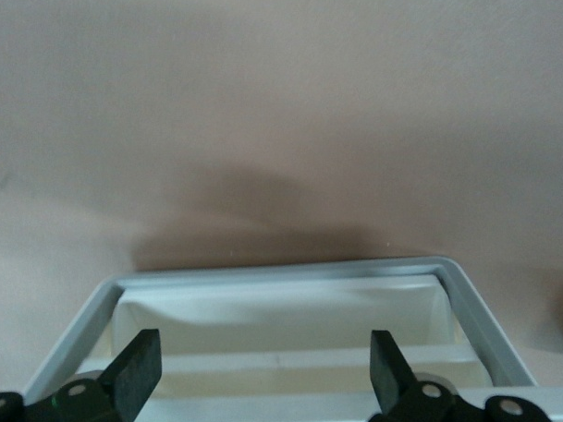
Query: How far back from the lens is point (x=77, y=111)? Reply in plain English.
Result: Looks like 9.6 inches.
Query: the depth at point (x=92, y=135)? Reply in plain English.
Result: Estimated at 9.9 inches.
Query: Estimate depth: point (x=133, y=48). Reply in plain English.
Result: About 8.7 inches.
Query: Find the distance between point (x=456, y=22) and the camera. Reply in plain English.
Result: That's 7.9 inches.
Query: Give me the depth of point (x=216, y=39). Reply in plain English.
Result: It's about 8.5 inches away.
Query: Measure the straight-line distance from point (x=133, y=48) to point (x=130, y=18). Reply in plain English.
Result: Roughly 0.7 inches.
